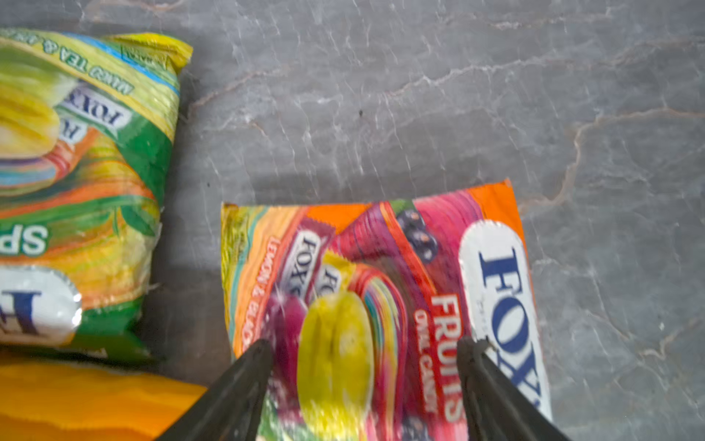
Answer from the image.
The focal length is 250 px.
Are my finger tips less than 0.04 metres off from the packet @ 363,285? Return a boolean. True
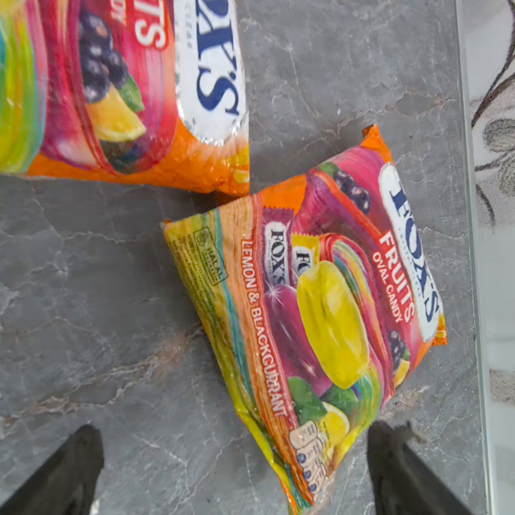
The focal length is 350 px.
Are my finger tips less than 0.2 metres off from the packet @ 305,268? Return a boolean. True
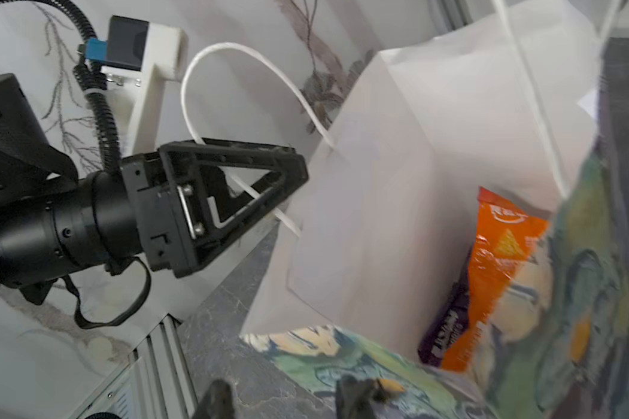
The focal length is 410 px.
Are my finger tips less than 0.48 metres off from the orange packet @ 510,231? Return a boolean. True
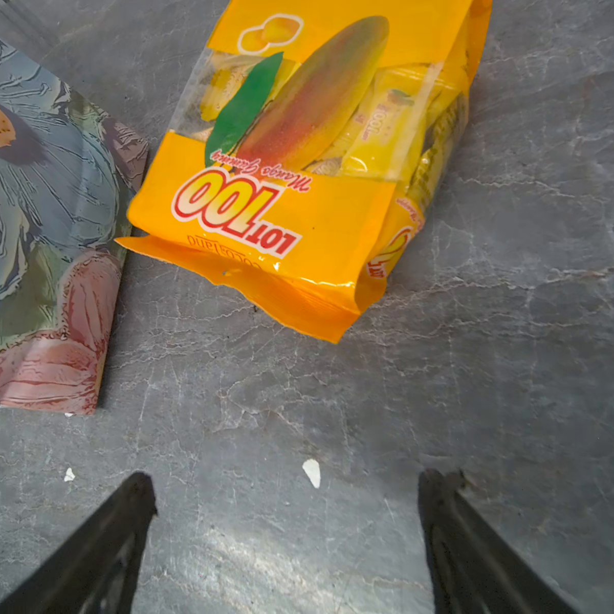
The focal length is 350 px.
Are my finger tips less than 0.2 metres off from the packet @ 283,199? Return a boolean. True
